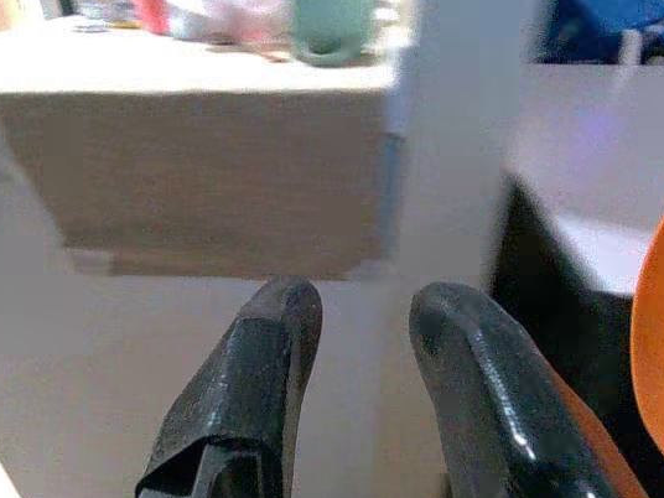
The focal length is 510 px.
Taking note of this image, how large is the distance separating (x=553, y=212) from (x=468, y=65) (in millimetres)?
125

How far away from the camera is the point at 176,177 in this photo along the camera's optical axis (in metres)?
0.408

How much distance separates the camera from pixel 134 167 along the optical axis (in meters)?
0.402

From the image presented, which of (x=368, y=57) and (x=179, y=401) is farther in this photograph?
(x=368, y=57)

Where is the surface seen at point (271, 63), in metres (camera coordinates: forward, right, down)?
(0.433, -0.053, -0.162)

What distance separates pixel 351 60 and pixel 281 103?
102 millimetres

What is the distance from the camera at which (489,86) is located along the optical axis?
372 millimetres

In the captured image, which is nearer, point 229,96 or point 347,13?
point 229,96

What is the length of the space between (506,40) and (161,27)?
0.491 metres

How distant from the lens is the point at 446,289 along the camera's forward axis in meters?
0.091

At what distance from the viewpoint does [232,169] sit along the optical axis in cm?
40.3

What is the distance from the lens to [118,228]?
0.436m

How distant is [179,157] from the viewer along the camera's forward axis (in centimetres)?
39.8

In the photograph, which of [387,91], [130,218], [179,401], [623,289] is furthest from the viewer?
[130,218]

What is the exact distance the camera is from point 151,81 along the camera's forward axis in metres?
0.371

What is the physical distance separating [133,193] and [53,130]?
0.076 meters

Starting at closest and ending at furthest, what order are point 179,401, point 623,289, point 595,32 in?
point 179,401 → point 623,289 → point 595,32

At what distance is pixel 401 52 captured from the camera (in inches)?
13.90

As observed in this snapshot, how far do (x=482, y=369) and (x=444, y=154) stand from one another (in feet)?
1.143

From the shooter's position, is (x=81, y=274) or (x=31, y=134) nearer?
(x=31, y=134)

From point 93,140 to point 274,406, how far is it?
0.390 metres

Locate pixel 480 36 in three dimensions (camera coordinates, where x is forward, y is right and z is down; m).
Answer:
(0.353, 0.106, -0.152)

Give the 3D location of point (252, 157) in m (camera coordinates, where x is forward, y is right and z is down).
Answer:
(0.398, -0.064, -0.073)
